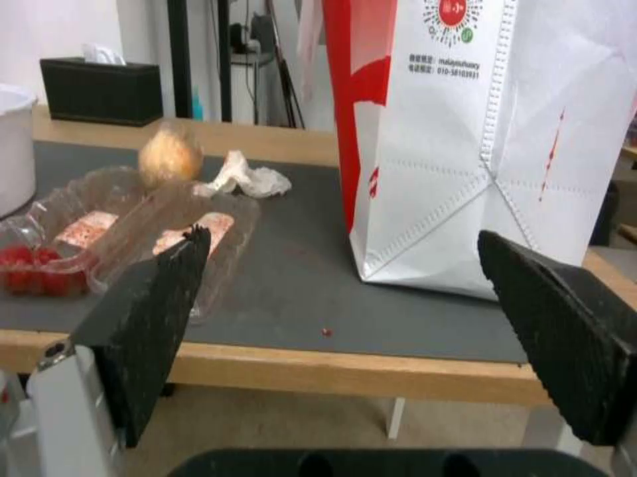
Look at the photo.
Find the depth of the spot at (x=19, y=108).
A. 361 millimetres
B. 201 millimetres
A. 361 millimetres
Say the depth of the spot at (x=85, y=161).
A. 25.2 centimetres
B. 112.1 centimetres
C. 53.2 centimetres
C. 53.2 centimetres
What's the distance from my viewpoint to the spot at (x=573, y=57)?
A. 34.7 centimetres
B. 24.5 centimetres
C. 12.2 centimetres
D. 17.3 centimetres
B. 24.5 centimetres
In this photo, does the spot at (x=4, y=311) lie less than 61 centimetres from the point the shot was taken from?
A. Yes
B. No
A. Yes
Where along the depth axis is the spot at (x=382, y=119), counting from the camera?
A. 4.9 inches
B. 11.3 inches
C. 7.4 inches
B. 11.3 inches
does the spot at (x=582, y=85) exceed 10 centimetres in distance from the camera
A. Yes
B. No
A. Yes
